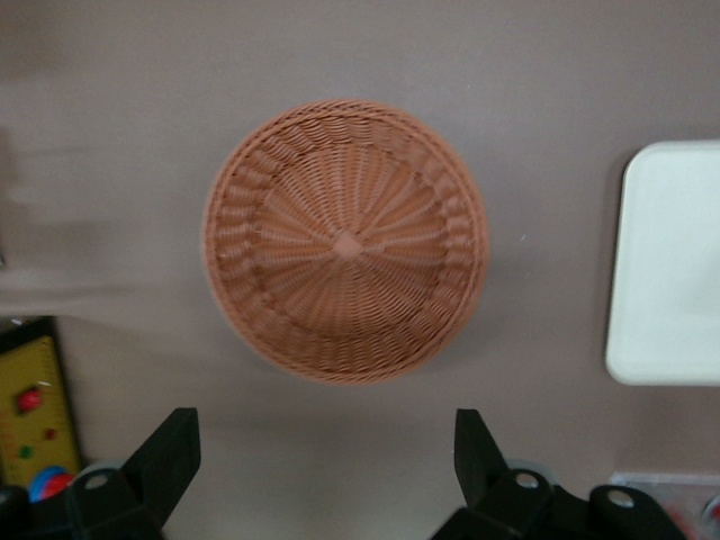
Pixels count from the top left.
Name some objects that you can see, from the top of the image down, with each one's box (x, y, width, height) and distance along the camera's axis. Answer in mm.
1. brown wicker basket: [205, 100, 283, 284]; 488 mm
2. white plastic tray: [606, 141, 114, 244]; 490 mm
3. yellow task board: [0, 318, 81, 170]; 507 mm

